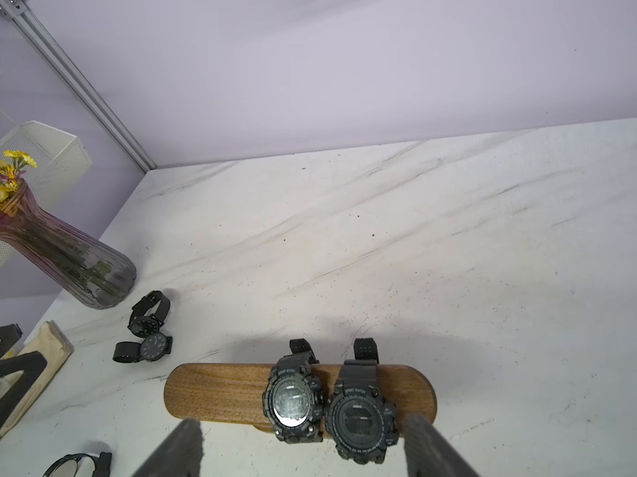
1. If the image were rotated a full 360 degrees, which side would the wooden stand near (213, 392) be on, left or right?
Left.
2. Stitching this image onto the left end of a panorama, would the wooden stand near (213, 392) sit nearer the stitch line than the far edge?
No.
